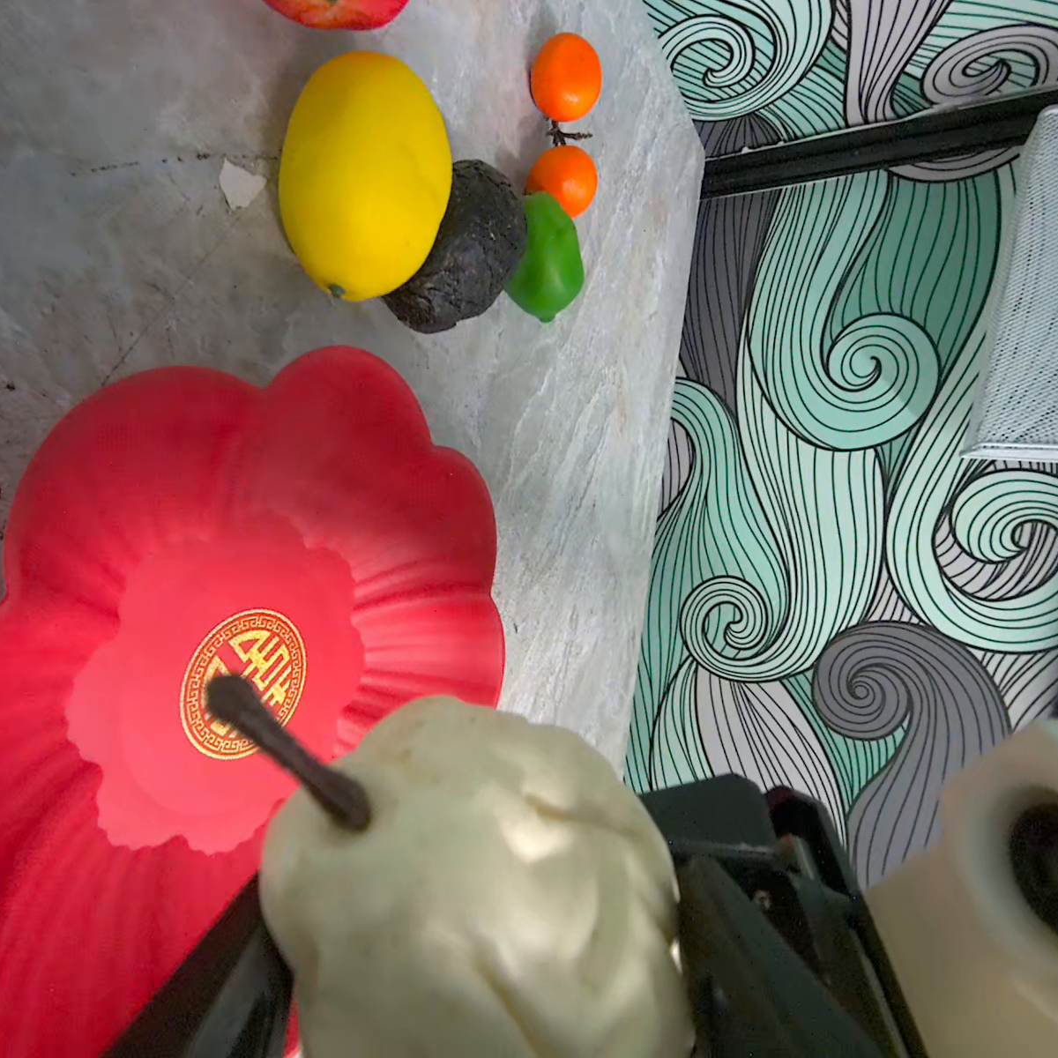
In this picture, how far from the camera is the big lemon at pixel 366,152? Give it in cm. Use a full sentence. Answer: Looking through the camera, the big lemon at pixel 366,152 is about 20.8 centimetres away.
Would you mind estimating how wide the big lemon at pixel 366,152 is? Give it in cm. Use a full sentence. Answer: Measured across, the big lemon at pixel 366,152 comes to 6.3 centimetres.
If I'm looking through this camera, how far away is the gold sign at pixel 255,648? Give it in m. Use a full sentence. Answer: The depth of the gold sign at pixel 255,648 is 0.253 metres.
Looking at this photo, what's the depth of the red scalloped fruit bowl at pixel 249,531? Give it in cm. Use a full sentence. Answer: The distance from the camera to the red scalloped fruit bowl at pixel 249,531 is 24.5 centimetres.
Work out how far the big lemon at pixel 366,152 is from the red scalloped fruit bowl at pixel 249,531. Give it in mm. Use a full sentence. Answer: Going straight from the big lemon at pixel 366,152 to the red scalloped fruit bowl at pixel 249,531 covers 140 millimetres.
